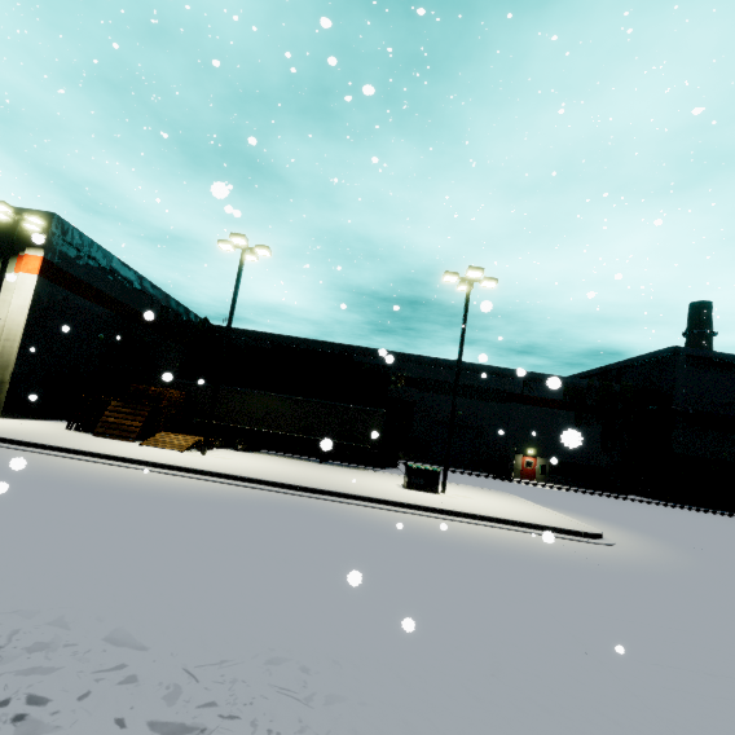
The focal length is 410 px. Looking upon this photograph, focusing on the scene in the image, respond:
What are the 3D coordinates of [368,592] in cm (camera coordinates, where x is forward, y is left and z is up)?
(589, -1, -327)

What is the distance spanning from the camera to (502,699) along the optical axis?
3.78m

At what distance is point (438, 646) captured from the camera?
15.1 ft

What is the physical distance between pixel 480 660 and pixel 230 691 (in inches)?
106

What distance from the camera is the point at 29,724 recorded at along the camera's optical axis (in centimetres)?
261

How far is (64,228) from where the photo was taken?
2238 centimetres

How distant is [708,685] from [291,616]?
488cm

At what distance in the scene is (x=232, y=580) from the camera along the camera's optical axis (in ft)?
18.1

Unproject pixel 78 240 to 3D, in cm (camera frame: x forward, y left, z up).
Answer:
(2352, 1656, 719)

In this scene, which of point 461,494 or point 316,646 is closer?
point 316,646

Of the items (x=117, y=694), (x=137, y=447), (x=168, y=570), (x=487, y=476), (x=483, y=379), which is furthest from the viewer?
(x=483, y=379)

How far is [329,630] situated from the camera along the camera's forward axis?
4.55 m

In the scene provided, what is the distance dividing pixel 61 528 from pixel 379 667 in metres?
5.63

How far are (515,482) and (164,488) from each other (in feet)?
114

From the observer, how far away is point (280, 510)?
34.3 ft

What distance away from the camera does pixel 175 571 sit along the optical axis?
5.50 meters

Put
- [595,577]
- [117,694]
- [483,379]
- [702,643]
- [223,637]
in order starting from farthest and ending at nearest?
[483,379]
[595,577]
[702,643]
[223,637]
[117,694]

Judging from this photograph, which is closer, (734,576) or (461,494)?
(734,576)

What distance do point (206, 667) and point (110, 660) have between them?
798 mm

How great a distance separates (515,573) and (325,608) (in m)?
4.69

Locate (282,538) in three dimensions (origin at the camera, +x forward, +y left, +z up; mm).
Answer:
(7894, 1649, -3361)

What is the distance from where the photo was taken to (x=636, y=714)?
392 centimetres

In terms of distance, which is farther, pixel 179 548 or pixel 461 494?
pixel 461 494
